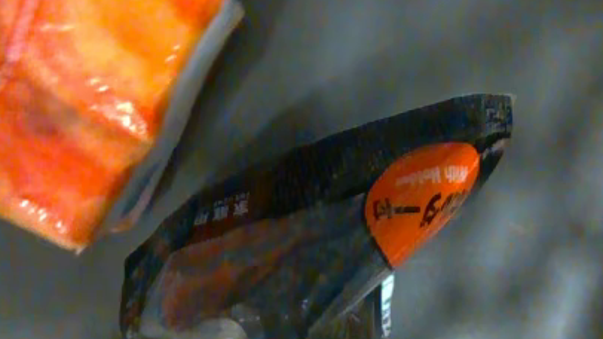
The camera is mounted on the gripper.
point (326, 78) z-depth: 0.106 metres
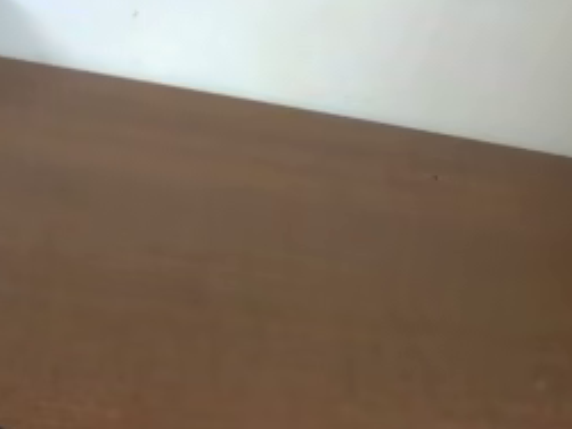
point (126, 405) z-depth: 0.325 metres
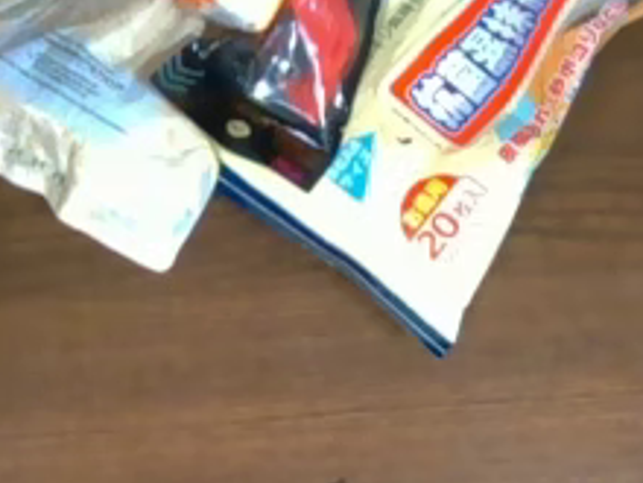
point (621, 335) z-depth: 0.418 metres
